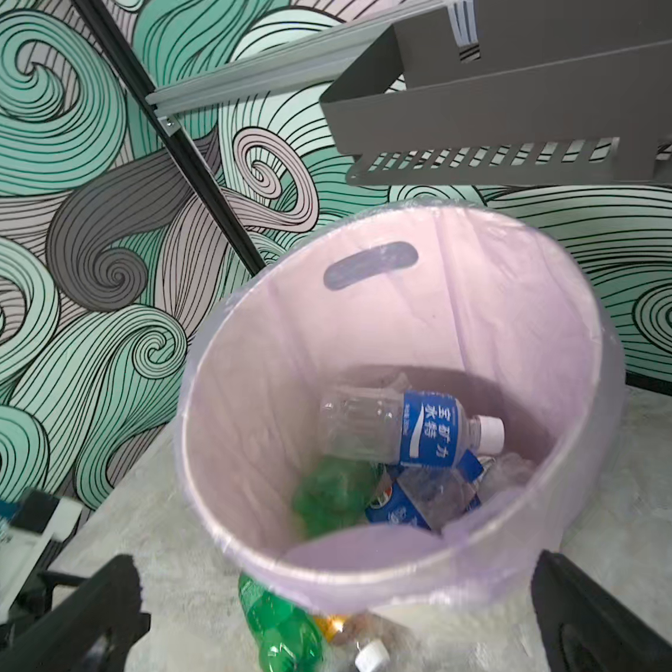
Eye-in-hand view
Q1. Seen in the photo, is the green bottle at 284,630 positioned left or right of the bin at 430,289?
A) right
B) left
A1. B

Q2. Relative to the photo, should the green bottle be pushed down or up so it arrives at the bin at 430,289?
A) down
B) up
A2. B

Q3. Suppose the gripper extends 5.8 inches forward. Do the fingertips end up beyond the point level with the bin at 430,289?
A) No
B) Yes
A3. A

